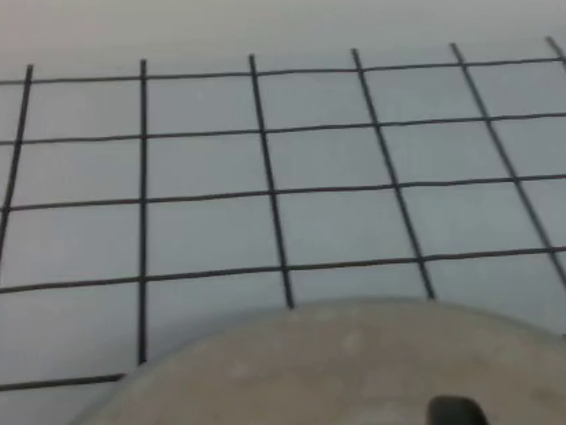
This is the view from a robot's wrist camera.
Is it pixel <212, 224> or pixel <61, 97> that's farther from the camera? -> Pixel <61, 97>.
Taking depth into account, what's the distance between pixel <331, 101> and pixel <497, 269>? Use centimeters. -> ~12.2 centimetres.
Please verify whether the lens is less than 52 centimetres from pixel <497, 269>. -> Yes.
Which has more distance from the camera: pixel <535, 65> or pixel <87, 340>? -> Pixel <535, 65>.
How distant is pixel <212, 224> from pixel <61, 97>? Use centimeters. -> ~10.9 centimetres.
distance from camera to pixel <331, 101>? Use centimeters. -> ~37.2 centimetres.
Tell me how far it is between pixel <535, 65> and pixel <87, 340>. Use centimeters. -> ~25.6 centimetres.
